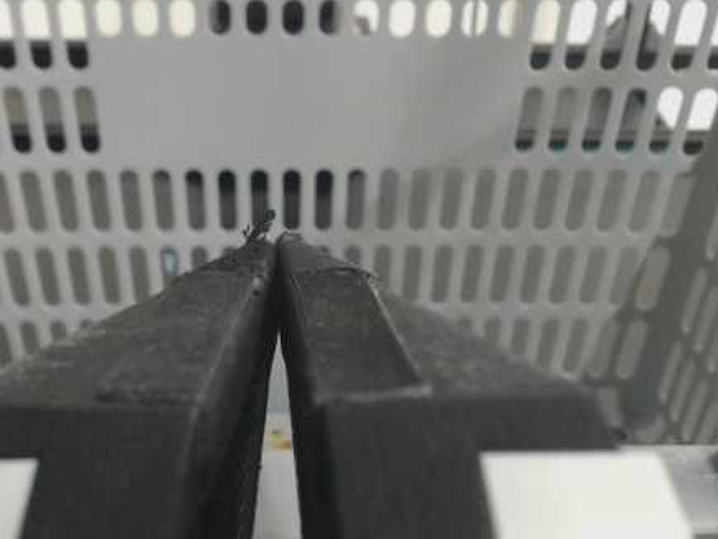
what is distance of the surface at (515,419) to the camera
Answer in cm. 8.3 centimetres
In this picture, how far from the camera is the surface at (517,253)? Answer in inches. 21.3 inches
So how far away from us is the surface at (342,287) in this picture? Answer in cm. 13.0 centimetres
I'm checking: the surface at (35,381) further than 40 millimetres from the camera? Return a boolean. true
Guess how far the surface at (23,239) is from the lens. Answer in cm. 51.2 centimetres
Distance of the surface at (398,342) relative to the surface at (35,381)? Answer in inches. 1.4 inches
